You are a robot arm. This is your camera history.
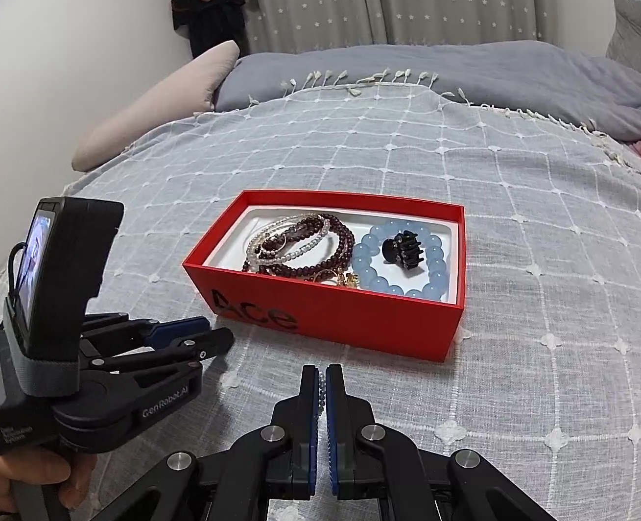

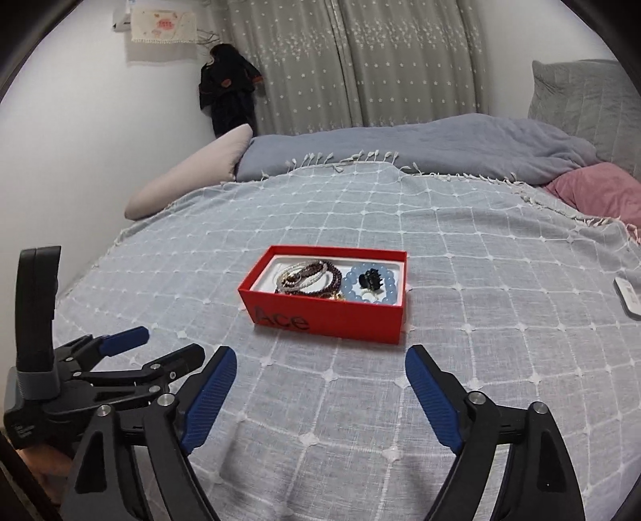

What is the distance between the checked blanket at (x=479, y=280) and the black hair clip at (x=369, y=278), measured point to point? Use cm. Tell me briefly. Looks like 16.6 centimetres.
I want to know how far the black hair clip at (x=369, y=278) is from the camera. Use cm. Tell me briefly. Somewhere near 26.1 centimetres.
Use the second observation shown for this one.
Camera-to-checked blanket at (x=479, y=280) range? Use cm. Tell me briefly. It's 28.7 centimetres away.
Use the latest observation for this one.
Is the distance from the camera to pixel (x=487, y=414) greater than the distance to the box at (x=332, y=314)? No.
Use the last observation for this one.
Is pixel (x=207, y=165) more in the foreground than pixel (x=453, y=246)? No.
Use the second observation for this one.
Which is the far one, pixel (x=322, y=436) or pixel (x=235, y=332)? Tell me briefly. Pixel (x=235, y=332) sits farther back.
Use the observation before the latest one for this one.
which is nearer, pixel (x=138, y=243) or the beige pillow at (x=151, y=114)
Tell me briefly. The closer one is pixel (x=138, y=243).
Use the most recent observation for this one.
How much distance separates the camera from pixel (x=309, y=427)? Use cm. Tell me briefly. Pixel (x=309, y=427) sits about 19.3 centimetres away.
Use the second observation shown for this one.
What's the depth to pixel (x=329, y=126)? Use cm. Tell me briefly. I'd say 195.6 centimetres.
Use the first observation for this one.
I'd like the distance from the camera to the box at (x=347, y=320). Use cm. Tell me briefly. Looks like 17.1 centimetres.
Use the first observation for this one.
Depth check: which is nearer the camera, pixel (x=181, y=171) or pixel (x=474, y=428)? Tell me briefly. That's pixel (x=474, y=428).
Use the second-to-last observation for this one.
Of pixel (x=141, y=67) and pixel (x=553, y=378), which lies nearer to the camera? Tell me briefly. Pretty sure it's pixel (x=553, y=378).
